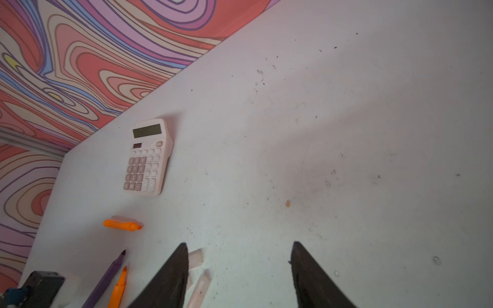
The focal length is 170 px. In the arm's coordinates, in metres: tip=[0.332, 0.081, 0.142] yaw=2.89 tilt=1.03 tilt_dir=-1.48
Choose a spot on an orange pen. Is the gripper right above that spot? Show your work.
Orange pen: at (119, 289)
Spot straight below the gripper: (290, 248)
Offset right in the image: about -0.289 m
Offset up in the image: about -0.056 m
Image right, in the arm's axes = (cos(yaw), sin(yaw)) = (cos(2.89), sin(2.89)) = (-0.969, 0.249)
Image up, in the arm's axes = (-sin(yaw), cos(yaw)) = (-0.249, -0.969)
Move = offset right * image right + offset up * image up = -0.289 * (-0.969, 0.249) + (-0.056) * (-0.249, -0.969) = (0.294, -0.018) m
Goal = tip + move = (0.332, 0.081) + (0.294, -0.018) = (0.626, 0.063) m
Length of the move = sqrt(0.294^2 + (-0.018)^2) = 0.295 m
Lined up (within 0.02 m)? 0.295 >= 0.02, so no
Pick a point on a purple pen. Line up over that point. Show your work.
Purple pen: at (113, 268)
Spot straight below the gripper: (290, 248)
Offset right in the image: about -0.322 m
Offset up in the image: about -0.029 m
Image right, in the arm's axes = (cos(yaw), sin(yaw)) = (cos(2.89), sin(2.89)) = (-0.969, 0.249)
Image up, in the arm's axes = (-sin(yaw), cos(yaw)) = (-0.249, -0.969)
Move = offset right * image right + offset up * image up = -0.322 * (-0.969, 0.249) + (-0.029) * (-0.249, -0.969) = (0.319, -0.052) m
Goal = tip + move = (0.332, 0.081) + (0.319, -0.052) = (0.651, 0.029) m
Length of the move = sqrt(0.319^2 + (-0.052)^2) = 0.323 m
Lined up already (within 0.02 m)? 0.323 >= 0.02, so no
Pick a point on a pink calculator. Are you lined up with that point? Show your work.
Pink calculator: at (151, 146)
Spot straight below the gripper: (290, 248)
Offset right in the image: about -0.252 m
Offset up in the image: about 0.177 m
Image right, in the arm's axes = (cos(yaw), sin(yaw)) = (cos(2.89), sin(2.89)) = (-0.969, 0.249)
Image up, in the arm's axes = (-sin(yaw), cos(yaw)) = (-0.249, -0.969)
Move = offset right * image right + offset up * image up = -0.252 * (-0.969, 0.249) + 0.177 * (-0.249, -0.969) = (0.200, -0.234) m
Goal = tip + move = (0.332, 0.081) + (0.200, -0.234) = (0.532, -0.153) m
Length of the move = sqrt(0.200^2 + (-0.234)^2) = 0.308 m
Lined up (within 0.02 m)? 0.308 >= 0.02, so no
